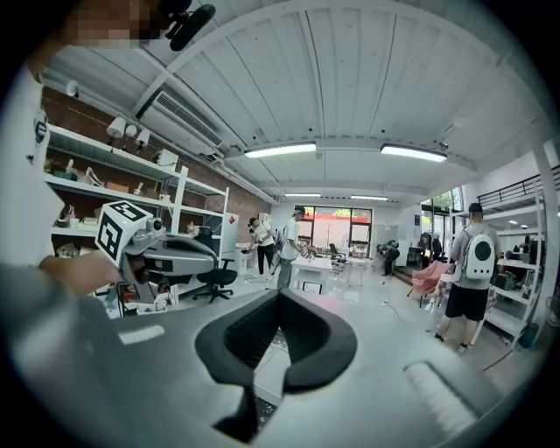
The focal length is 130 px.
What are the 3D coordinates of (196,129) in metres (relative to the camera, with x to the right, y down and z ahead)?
(-1.189, -1.287, 1.440)

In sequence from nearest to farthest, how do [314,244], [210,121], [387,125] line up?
[387,125] → [210,121] → [314,244]

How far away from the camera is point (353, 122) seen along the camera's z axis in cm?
148.0

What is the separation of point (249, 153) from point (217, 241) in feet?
5.41

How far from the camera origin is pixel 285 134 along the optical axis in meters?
1.98

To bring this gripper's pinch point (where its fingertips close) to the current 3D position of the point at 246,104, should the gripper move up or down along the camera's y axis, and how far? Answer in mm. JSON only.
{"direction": "up", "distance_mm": 1632}

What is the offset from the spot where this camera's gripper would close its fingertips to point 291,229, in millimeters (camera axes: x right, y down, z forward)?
(169, 71, 1901)

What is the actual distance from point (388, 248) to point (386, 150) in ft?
12.98

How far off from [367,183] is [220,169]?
3.88 meters

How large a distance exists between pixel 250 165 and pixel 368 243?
488.3cm

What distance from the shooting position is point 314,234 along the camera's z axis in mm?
4867

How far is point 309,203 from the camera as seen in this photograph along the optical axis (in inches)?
192.06

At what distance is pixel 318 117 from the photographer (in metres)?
1.54

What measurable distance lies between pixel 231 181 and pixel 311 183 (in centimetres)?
225.6

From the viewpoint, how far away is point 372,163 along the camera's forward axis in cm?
237.4

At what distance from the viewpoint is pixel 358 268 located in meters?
4.55

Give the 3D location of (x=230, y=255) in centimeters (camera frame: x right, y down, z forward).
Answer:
(-106.1, 72.0, 261.4)

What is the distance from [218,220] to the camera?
7.758ft

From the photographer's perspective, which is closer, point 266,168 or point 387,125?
point 387,125

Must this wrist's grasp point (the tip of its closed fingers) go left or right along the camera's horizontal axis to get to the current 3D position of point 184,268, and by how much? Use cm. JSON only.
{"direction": "left", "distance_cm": 13.1}

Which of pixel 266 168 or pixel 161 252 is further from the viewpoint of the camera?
pixel 266 168

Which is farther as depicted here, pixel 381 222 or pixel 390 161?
pixel 381 222

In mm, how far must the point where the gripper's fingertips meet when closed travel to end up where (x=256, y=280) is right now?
3139

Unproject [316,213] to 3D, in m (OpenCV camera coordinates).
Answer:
(1.333, -0.326, 4.909)

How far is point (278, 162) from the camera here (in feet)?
9.61

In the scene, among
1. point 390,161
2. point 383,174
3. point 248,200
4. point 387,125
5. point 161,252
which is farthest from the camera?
point 248,200

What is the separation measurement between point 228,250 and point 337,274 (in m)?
3.32
